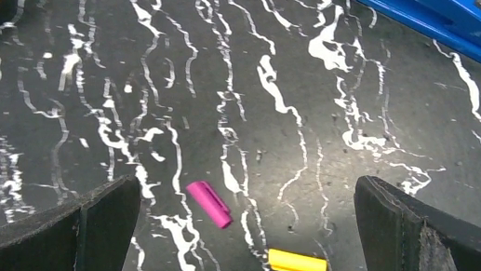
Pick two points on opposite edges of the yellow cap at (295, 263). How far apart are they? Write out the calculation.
Real span ~ 4.2 cm
Edge pixels: (268, 258), (326, 270)
Span in pixels = sqrt((326 - 268)**2 + (270 - 258)**2) = 59 px
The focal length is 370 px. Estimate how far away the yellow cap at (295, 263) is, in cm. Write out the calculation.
Depth = focal length * real span / span in pixels = 370 * 4.2 / 59 = 26.3 cm
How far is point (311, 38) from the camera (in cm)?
30.4
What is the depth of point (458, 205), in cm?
26.3
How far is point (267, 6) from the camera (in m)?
0.315
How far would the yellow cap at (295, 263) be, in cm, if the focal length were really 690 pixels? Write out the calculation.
Depth = focal length * real span / span in pixels = 690 * 4.2 / 59 = 49.1 cm
